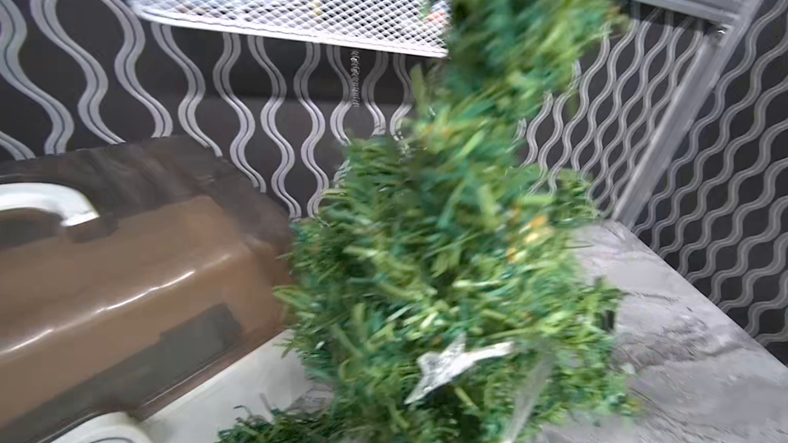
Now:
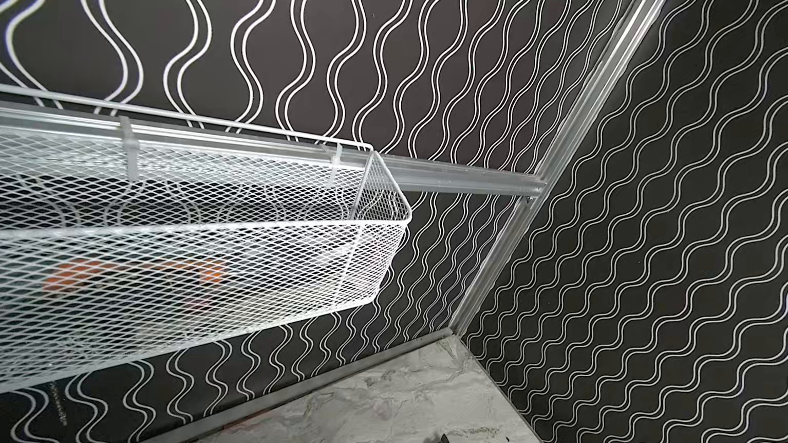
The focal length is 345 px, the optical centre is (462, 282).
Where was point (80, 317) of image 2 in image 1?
out of view
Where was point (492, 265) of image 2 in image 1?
[666, 139]
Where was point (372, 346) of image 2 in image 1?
hidden
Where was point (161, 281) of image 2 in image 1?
out of view
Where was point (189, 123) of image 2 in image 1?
out of view
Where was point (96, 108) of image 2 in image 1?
out of view
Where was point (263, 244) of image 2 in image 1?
out of view
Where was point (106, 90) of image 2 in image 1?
out of view
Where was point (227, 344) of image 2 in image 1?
hidden
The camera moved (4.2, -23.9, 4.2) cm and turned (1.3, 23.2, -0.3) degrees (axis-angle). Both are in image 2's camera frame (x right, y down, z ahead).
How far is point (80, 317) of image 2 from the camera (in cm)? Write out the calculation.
Same point in image 1: out of view, so can't triangulate
Estimated depth ≈ 18.7 cm
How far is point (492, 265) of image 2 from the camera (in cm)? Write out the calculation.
Same point in image 1: (666, 139)
Lens distortion: small, but non-square pixels can throw off triangulation
Estimated depth ≈ 81.8 cm
